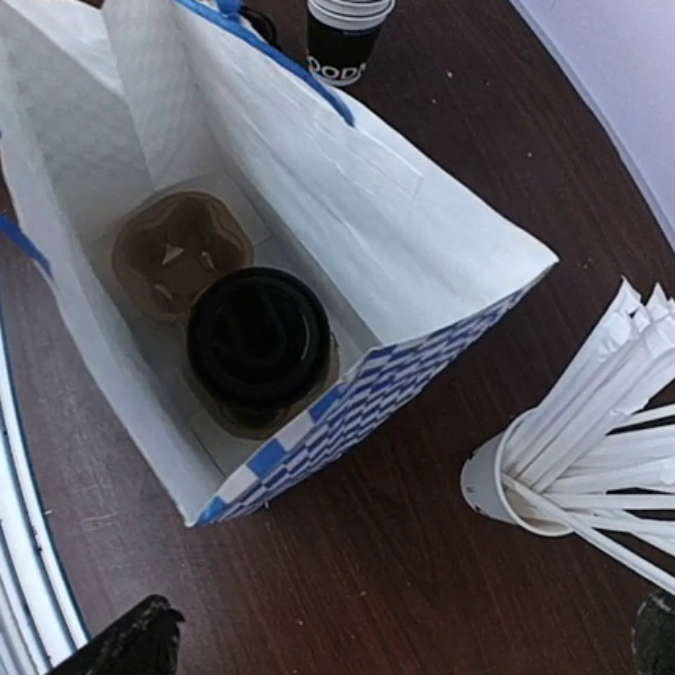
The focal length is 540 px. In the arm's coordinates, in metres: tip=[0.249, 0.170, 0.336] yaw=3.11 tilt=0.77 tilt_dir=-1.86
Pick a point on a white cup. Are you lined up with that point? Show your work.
White cup: at (477, 488)
Going straight down, the gripper lands at: (307, 553)
Gap right in the picture ≈ 0.122 m
Gap up in the picture ≈ 0.048 m
Picture right, in the arm's axes = (cos(yaw), sin(yaw)) = (cos(3.11), sin(3.11)) = (-1.000, 0.032)
Picture up, in the arm's axes = (-sin(yaw), cos(yaw)) = (-0.032, -1.000)
Move = gap right * picture right + gap up * picture up = 0.122 * (-1.000, 0.032) + 0.048 * (-0.032, -1.000) = (-0.124, -0.044) m
New position = tip + move = (0.249, 0.170) + (-0.124, -0.044) = (0.125, 0.126) m
Distance to move = sqrt((-0.124)^2 + (-0.044)^2) = 0.132 m
Lined up (within 0.02 m)? 0.132 >= 0.02, so no
